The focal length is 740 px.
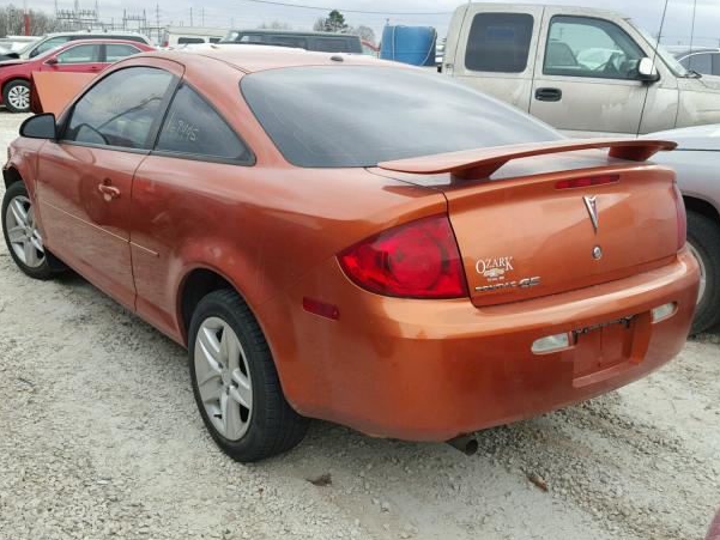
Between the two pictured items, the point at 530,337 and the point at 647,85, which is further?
the point at 647,85

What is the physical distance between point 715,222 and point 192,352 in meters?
2.89

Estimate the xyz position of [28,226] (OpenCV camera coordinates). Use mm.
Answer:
(-2198, -286, 4930)

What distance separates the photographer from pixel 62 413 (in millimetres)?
3249

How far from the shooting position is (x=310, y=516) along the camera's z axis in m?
2.59

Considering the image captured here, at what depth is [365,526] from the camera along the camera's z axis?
8.35ft

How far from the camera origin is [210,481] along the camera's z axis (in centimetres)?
279

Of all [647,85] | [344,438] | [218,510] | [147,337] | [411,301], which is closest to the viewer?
[411,301]

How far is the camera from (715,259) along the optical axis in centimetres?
403

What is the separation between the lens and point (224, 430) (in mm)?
2904

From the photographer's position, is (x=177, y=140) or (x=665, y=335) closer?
(x=665, y=335)

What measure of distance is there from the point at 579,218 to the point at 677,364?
6.28 ft

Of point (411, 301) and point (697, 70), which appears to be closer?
point (411, 301)

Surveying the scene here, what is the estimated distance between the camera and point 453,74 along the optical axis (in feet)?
24.5

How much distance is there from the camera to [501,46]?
23.7 feet

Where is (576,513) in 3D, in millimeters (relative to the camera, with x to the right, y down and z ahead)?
(760, 853, 2614)

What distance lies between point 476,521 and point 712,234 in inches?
92.4

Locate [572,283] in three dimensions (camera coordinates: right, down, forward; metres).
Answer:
(0.68, 0.04, 2.39)

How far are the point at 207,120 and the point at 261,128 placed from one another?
361 millimetres

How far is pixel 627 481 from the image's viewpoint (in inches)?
111

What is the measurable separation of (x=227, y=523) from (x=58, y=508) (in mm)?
600

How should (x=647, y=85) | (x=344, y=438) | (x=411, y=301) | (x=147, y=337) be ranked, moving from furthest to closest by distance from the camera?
(x=647, y=85) > (x=147, y=337) > (x=344, y=438) > (x=411, y=301)

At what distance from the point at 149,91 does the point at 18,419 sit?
1.60 m
